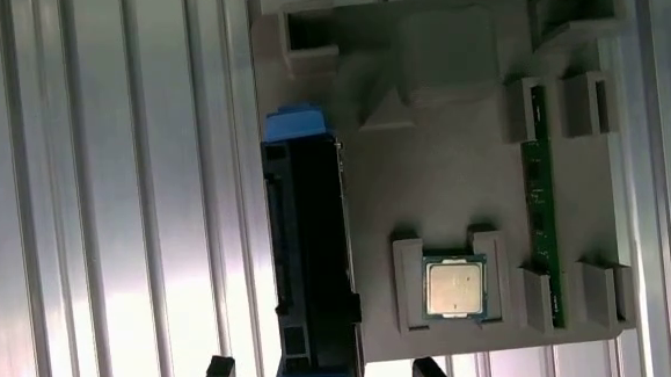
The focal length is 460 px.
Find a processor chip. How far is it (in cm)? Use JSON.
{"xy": [453, 280], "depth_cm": 26.5}
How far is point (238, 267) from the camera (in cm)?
29.0
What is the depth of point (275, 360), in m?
0.290
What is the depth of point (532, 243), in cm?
27.3
